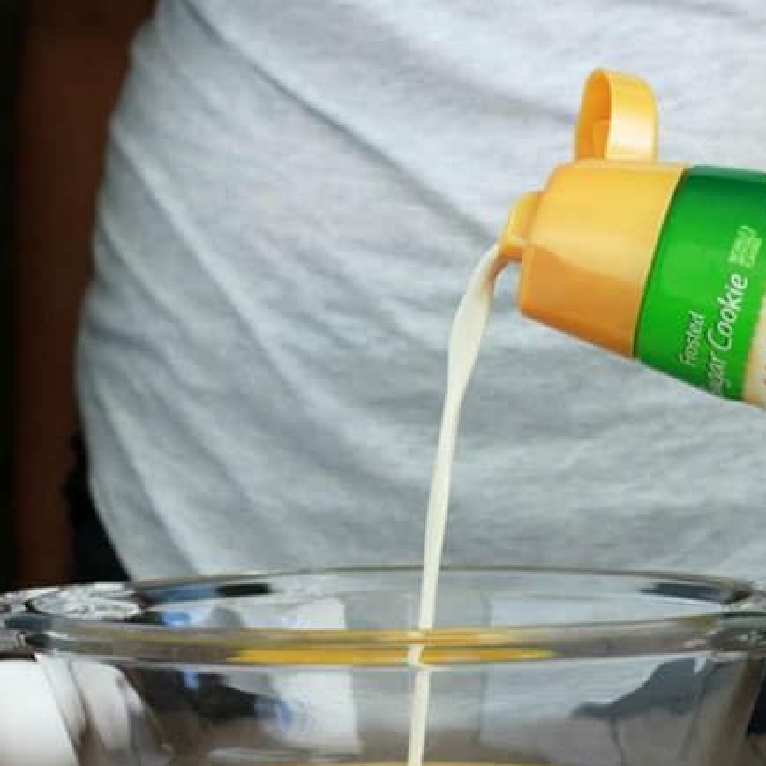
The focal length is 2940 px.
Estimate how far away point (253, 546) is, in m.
1.172
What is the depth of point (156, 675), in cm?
86.1
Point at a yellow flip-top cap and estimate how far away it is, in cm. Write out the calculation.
Pixel: (595, 219)
Endpoints: (570, 332), (627, 75)
Apparent size = √((627 − 570)² + (332 − 75)²) = 263 px
Real size ≈ 7.6 cm
Depth = focal length × real size ÷ apparent size = 2940 × 7.6 ÷ 263 = 85.0 cm
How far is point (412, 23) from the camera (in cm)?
112.1
